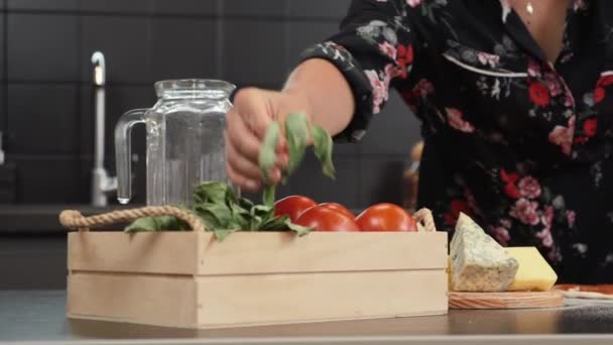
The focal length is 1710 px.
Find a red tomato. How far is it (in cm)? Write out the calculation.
Pixel: (327, 220)
Edges: (299, 216), (359, 227)
Apparent span = sqrt((359 - 299)^2 + (227 - 216)^2) = 61 px
Actual span ≈ 6.9 cm
Distance = focal length * actual span / apparent span = 1710 * 6.9 / 61 = 193.4 cm
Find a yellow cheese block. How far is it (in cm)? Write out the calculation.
Pixel: (526, 270)
Edges: (447, 267), (557, 274)
Apparent span = sqrt((557 - 447)^2 + (274 - 267)^2) = 110 px
Actual span ≈ 14.0 cm
Distance = focal length * actual span / apparent span = 1710 * 14.0 / 110 = 217.6 cm
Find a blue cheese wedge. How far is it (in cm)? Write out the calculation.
Pixel: (479, 260)
Edges: (456, 224), (501, 291)
Apparent span = sqrt((501 - 456)^2 + (291 - 224)^2) = 81 px
Actual span ≈ 10.0 cm
Distance = focal length * actual span / apparent span = 1710 * 10.0 / 81 = 211.1 cm
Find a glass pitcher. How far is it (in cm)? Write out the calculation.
Pixel: (176, 140)
Edges: (126, 203), (216, 81)
Apparent span = sqrt((216 - 126)^2 + (203 - 81)^2) = 152 px
Actual span ≈ 18.8 cm
Distance = focal length * actual span / apparent span = 1710 * 18.8 / 152 = 211.5 cm
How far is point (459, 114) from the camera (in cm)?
265.8
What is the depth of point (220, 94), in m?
2.098
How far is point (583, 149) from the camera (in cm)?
264.1
